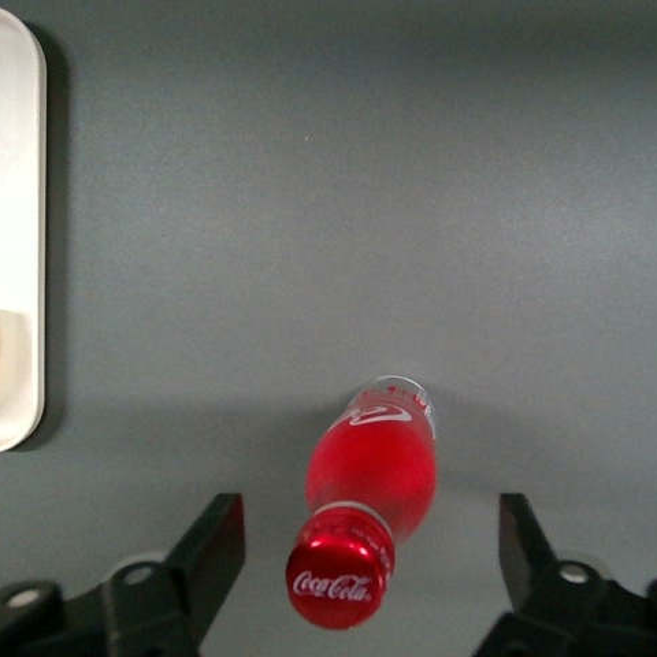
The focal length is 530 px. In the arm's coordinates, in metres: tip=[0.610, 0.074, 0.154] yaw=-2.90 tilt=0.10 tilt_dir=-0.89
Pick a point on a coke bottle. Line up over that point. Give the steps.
Coke bottle: pixel (364, 507)
Spot straight below the gripper: (364, 510)
Error right in the image ≈ 0.001 m
Error up in the image ≈ 0.005 m
Image right, in the arm's axes = (cos(yaw), sin(yaw)) = (cos(-2.90), sin(-2.90)) = (-0.971, -0.239)
Image up, in the arm's axes = (-sin(yaw), cos(yaw)) = (0.239, -0.971)
Move = error right × image right + error up × image up = 0.001 × (-0.971, -0.239) + 0.005 × (0.239, -0.971) = (0.000, -0.005) m
Target = tip + move = (0.610, 0.074) + (0.000, -0.005) = (0.610, 0.069) m
Distance to move = √(0.000² + (-0.005)²) = 0.005 m
Lined up to begin with (within 0.02 m)? 0.005 < 0.02, so yes
